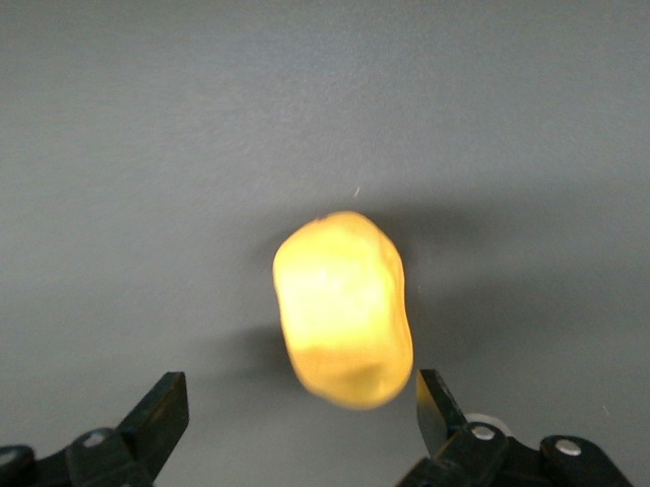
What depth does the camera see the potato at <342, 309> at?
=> I'd estimate 0.157 metres.
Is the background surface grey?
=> Yes, it's grey
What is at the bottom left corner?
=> A black gripper finger
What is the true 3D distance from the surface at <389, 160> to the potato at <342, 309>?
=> About 0.078 metres.
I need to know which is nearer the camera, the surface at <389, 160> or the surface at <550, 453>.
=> That would be the surface at <550, 453>.
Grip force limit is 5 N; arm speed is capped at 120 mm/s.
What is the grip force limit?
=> The grip force limit is 5 N.
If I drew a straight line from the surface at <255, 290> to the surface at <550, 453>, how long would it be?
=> Around 0.144 metres, point to point.
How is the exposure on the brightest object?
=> Overexposed, nearly washed out
